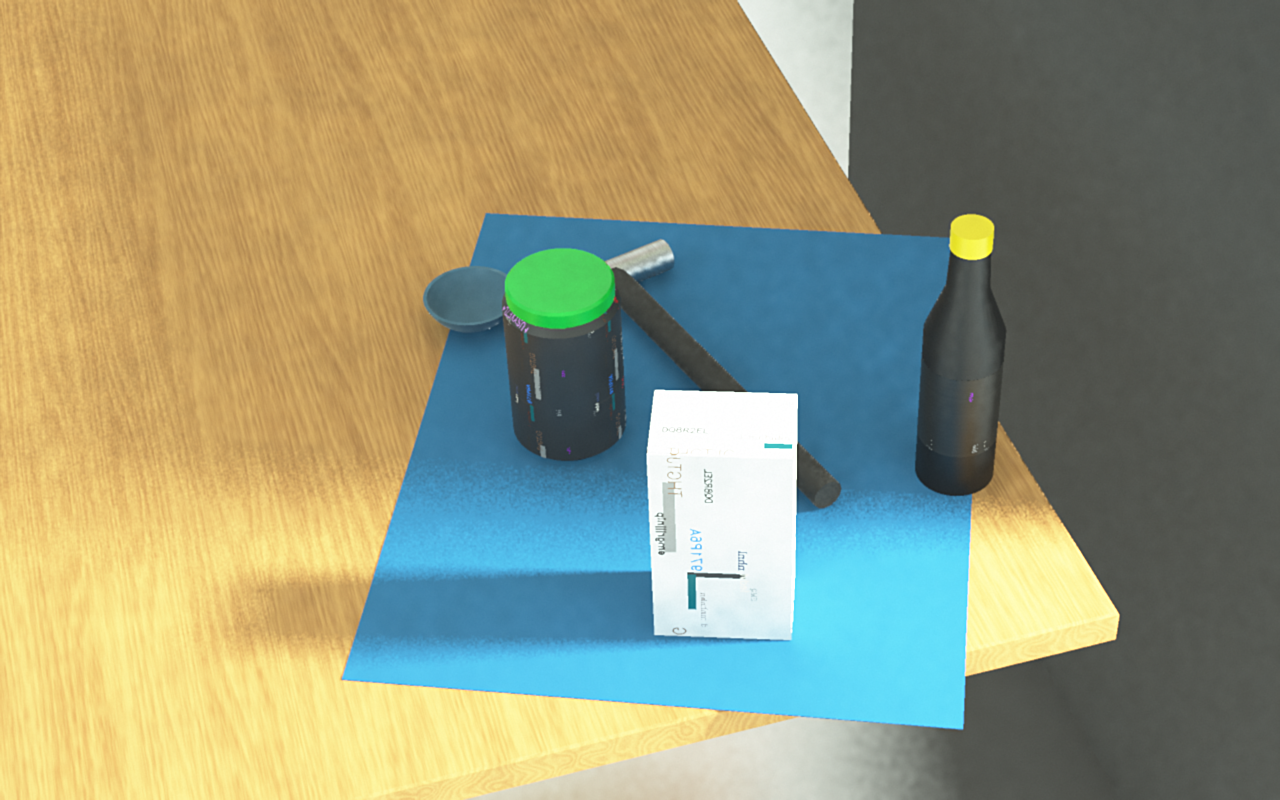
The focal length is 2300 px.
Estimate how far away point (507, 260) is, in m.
1.98
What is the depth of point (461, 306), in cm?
192.9
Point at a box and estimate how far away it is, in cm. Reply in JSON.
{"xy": [722, 513], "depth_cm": 155.9}
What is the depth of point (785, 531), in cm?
156.5
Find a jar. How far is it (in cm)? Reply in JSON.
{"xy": [564, 354], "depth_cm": 170.8}
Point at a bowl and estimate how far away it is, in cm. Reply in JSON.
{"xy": [466, 298], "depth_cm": 193.6}
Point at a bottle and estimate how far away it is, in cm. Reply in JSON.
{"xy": [961, 369], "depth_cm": 166.0}
